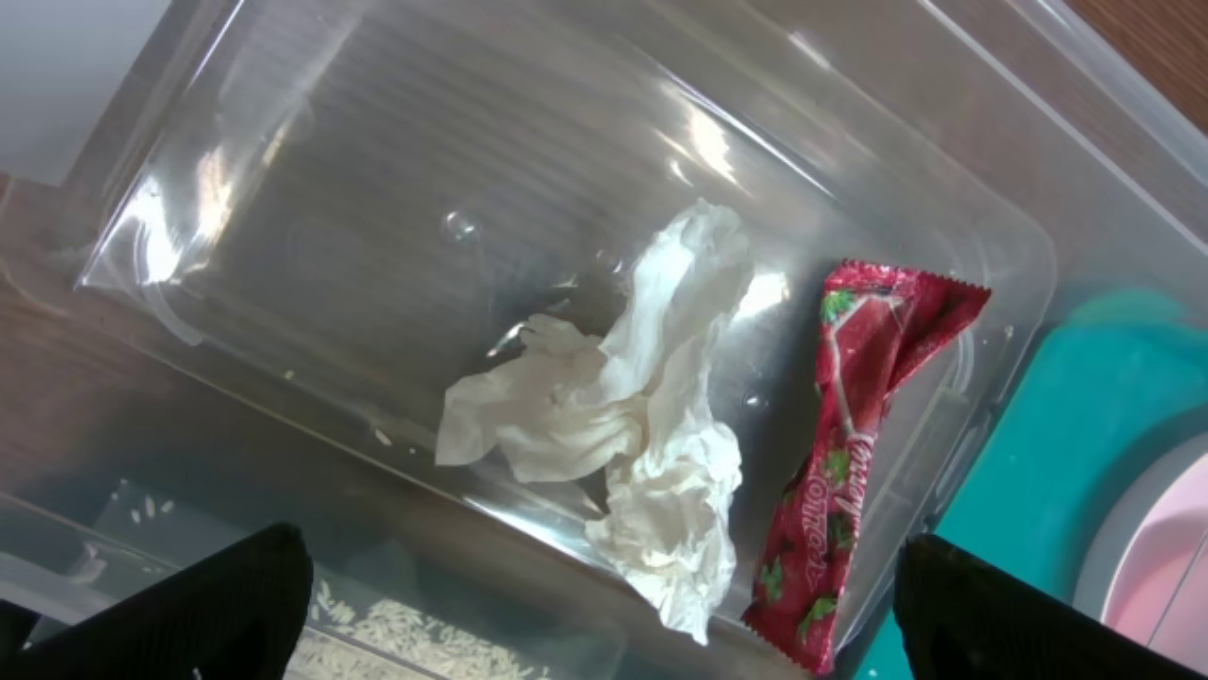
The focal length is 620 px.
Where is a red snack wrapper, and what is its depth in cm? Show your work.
Location: (895, 310)
Opposite edges: (760, 635), (914, 270)
Span in pixels = √((914 − 760)² + (635 − 270)²) = 396 px
True span ≈ 13.6 cm
Depth = focal length × true span / span in pixels = 620 × 13.6 / 396 = 21.3 cm
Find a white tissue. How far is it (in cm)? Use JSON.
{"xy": [593, 405], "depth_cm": 16.7}
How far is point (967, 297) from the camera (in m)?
0.207
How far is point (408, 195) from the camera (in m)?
0.203
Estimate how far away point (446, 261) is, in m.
0.208
